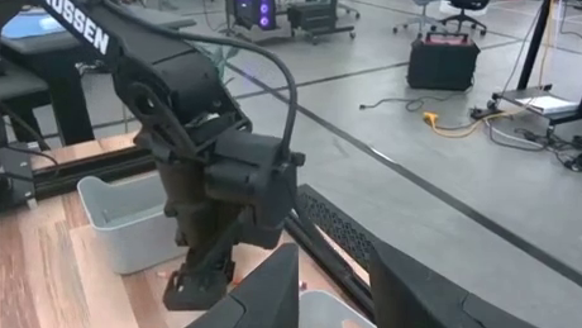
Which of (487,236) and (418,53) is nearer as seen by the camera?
(487,236)

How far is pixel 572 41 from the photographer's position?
4195 millimetres

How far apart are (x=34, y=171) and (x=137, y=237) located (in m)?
0.340

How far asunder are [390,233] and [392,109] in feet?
5.108

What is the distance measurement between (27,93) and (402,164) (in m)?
2.009

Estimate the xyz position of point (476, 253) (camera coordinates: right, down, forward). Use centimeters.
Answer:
(82.1, 39.8, 178.8)

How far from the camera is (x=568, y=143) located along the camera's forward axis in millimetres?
2687

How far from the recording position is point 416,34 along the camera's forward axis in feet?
16.982

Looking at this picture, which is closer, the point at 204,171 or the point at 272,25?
the point at 204,171

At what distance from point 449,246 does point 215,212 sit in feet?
5.479

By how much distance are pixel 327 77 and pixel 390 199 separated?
197.8 cm

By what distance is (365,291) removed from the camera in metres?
0.470

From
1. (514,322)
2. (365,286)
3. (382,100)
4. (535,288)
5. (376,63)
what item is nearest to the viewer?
(514,322)

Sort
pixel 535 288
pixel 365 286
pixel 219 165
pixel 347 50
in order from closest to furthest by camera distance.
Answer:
pixel 219 165 → pixel 365 286 → pixel 535 288 → pixel 347 50

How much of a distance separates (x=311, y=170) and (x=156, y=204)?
6.021ft

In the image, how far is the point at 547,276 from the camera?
1662mm

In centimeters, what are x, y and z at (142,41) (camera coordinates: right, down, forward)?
(-12.2, -10.0, 34.4)

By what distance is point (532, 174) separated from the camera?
2394 mm

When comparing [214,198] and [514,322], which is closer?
[514,322]

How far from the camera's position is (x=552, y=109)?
111.97 inches

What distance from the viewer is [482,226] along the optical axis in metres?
1.961

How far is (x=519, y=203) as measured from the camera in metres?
2.133

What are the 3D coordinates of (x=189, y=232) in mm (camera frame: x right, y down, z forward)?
(-101, 68, 405)
